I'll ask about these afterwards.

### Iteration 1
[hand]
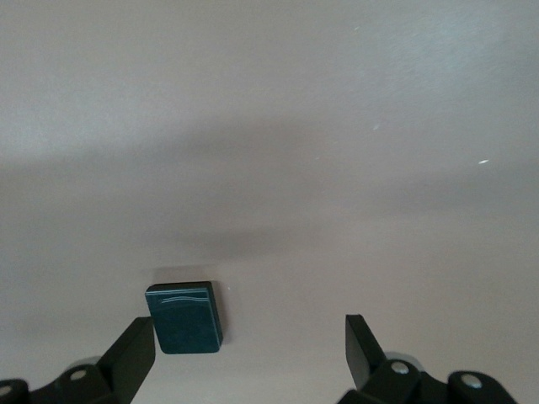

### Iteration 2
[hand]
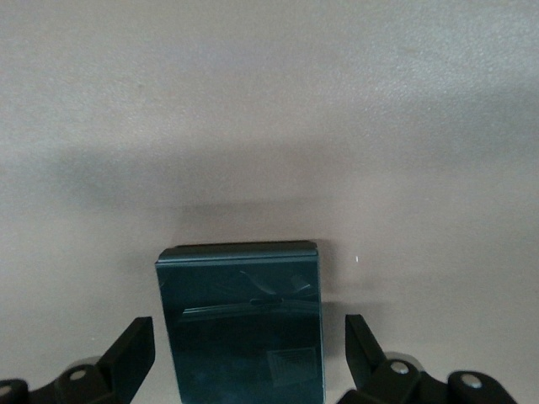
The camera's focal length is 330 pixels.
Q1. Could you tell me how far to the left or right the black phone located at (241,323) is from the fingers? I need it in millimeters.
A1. 3 mm left.

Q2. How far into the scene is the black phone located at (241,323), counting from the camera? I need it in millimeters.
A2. 143 mm.

